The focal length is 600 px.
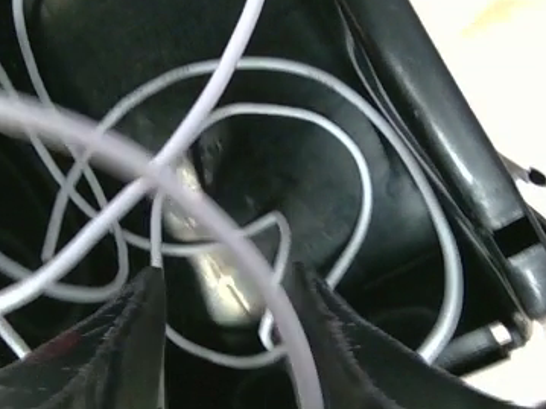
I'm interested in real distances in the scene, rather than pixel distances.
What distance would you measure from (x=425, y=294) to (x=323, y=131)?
0.194 feet

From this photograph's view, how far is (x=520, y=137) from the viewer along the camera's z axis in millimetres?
180

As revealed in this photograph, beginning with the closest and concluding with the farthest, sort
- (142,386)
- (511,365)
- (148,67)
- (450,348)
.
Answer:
(142,386) < (450,348) < (148,67) < (511,365)

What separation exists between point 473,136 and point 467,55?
3.15 inches

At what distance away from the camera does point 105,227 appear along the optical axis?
18.6cm

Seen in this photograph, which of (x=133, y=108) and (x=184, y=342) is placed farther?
(x=184, y=342)

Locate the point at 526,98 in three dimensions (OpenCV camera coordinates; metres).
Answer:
(0.074, -0.031, 0.177)

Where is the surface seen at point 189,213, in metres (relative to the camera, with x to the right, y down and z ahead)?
(-0.027, 0.003, 0.188)

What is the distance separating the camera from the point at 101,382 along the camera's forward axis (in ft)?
0.258

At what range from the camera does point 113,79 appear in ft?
0.587

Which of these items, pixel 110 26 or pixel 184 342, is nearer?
pixel 110 26

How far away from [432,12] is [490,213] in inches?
3.40

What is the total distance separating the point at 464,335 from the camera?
0.155 m

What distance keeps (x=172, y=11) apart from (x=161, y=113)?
0.030m

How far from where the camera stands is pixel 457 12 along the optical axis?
0.562 ft

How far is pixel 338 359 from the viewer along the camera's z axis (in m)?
0.090

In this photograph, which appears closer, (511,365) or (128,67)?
(128,67)

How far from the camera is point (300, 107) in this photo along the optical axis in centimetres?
17.8

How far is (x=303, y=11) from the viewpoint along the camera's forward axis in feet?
0.555

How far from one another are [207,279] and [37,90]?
8.1cm

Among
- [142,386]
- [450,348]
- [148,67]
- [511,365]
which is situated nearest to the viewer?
[142,386]

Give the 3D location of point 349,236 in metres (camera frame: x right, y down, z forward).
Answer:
(0.024, 0.010, 0.189)
